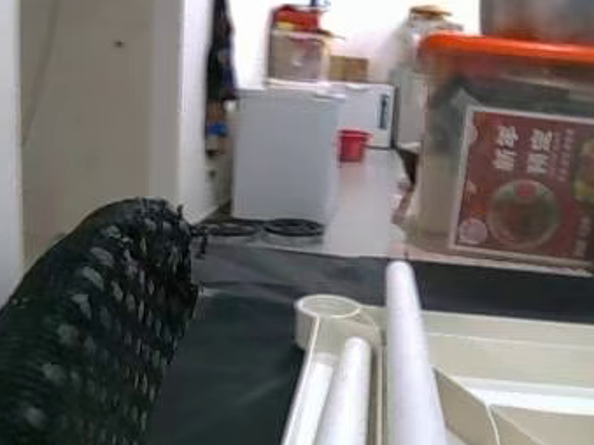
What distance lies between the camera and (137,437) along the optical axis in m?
0.080

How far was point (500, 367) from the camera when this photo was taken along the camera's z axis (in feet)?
1.868

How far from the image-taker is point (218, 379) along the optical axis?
556 millimetres

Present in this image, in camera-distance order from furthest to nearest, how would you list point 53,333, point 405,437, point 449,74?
point 449,74, point 405,437, point 53,333

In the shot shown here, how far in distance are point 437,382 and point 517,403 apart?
0.214 feet

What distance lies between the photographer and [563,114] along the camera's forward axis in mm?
858

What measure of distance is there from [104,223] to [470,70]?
850mm

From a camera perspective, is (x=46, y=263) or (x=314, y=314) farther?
(x=314, y=314)

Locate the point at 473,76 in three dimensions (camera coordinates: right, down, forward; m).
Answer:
(0.224, -0.185, 0.875)

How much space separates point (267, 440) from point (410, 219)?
0.665 m

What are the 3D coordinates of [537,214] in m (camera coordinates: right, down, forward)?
(0.307, -0.010, 0.888)

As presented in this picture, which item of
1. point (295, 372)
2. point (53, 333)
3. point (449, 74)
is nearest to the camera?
point (53, 333)

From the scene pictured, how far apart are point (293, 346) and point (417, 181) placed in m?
0.505

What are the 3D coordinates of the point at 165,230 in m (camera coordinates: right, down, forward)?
(-0.016, 0.001, 0.091)

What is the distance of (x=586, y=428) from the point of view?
461mm

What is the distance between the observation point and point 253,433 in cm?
48.5

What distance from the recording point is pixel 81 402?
6.7 centimetres

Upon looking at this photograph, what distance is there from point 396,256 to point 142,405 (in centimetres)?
87.2

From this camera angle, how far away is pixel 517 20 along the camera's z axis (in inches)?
37.13

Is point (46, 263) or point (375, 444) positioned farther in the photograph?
point (375, 444)

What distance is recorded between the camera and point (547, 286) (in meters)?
0.803

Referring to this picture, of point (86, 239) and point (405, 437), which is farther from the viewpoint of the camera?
point (405, 437)
